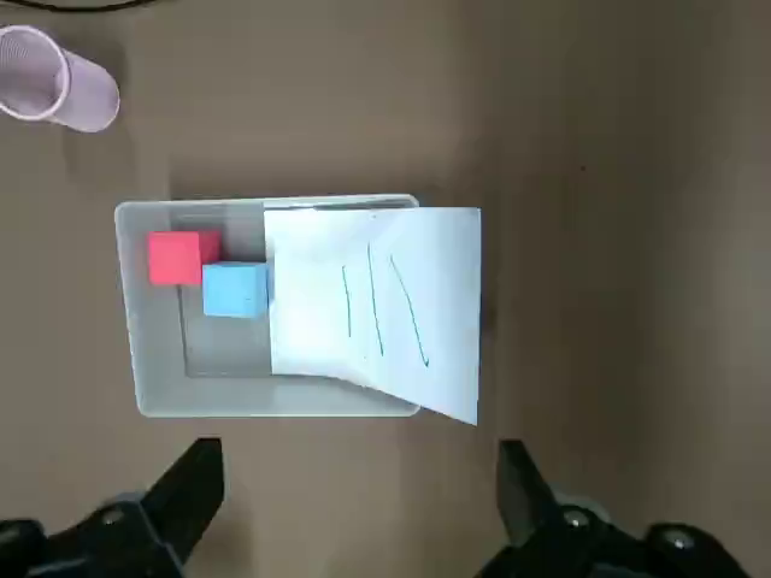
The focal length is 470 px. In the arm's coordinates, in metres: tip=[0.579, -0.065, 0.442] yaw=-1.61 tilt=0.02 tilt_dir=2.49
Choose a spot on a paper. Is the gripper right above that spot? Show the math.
Paper: pixel (376, 289)
Spot straight below the gripper: (390, 292)
Gap right in the picture ≈ -0.017 m
Gap up in the picture ≈ -0.001 m
Picture right, in the arm's axes = (cos(yaw), sin(yaw)) = (cos(-1.61), sin(-1.61)) = (-0.039, -0.999)
Picture up, in the arm's axes = (-sin(yaw), cos(yaw)) = (0.999, -0.039)
Move = gap right × picture right + gap up × picture up = -0.017 × (-0.039, -0.999) + (-0.001) × (0.999, -0.039) = (0.000, 0.017) m
Target = tip + move = (0.579, -0.065) + (0.000, 0.017) = (0.579, -0.048) m
Length of the move = √(0.000² + 0.017²) = 0.017 m
Lined up (within 0.02 m)? 0.017 < 0.02, so yes
